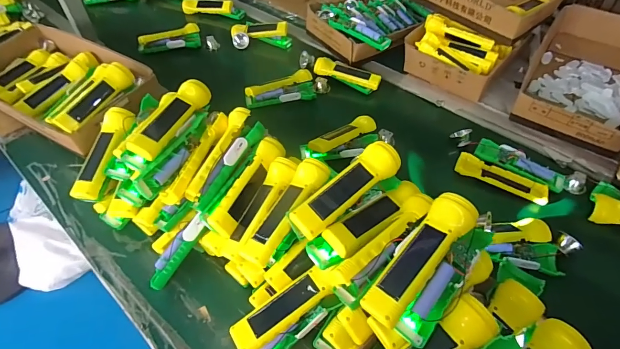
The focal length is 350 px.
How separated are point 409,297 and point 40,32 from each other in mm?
1158

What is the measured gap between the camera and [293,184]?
496mm

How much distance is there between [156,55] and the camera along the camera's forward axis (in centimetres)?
104.3

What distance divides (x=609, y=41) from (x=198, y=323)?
121.6cm

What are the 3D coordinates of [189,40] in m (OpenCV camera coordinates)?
(-0.351, -0.392, 1.011)

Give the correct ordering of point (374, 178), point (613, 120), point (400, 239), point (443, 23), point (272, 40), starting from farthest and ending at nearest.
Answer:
point (272, 40) → point (443, 23) → point (613, 120) → point (374, 178) → point (400, 239)

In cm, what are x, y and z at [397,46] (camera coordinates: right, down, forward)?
(22.8, -33.6, 90.1)

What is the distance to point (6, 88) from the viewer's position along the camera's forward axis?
0.809m

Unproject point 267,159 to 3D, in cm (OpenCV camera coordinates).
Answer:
(-6.6, -2.4, 54.5)

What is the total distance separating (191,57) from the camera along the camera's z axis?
1064 mm

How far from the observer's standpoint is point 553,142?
2.433 ft

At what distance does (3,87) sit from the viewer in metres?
0.806

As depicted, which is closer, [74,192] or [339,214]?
[339,214]

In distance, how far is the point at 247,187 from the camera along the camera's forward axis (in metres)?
0.544

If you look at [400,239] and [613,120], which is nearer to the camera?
[400,239]

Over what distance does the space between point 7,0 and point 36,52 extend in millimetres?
452

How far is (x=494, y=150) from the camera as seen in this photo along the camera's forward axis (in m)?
0.711

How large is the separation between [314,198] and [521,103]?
57.9 cm

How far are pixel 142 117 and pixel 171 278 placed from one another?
11.20 inches

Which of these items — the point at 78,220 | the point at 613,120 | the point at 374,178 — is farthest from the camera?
the point at 613,120

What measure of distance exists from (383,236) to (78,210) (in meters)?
0.554

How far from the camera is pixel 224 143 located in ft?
1.769

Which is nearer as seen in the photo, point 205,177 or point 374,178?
point 374,178
